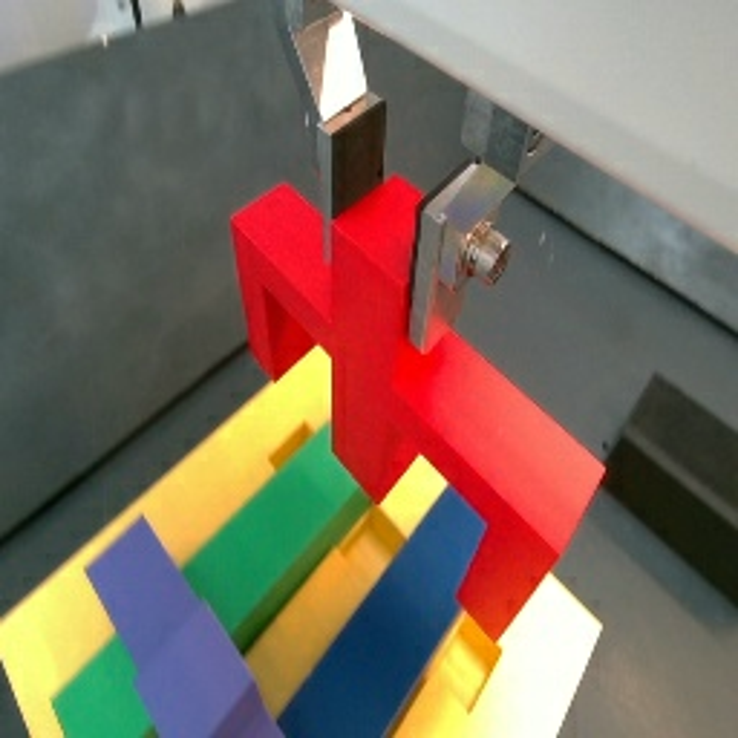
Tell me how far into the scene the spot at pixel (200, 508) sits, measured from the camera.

approximately 0.269 m

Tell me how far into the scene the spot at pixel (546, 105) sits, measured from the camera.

approximately 0.069 m

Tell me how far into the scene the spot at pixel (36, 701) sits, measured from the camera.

approximately 0.214 m

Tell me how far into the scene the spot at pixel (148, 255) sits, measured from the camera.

approximately 0.356 m

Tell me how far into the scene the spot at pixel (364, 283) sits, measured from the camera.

approximately 0.140 m

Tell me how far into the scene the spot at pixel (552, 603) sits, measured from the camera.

approximately 0.252 m

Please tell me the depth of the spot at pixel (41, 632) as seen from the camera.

approximately 0.229 m

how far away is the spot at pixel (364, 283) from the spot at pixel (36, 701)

approximately 0.221 m

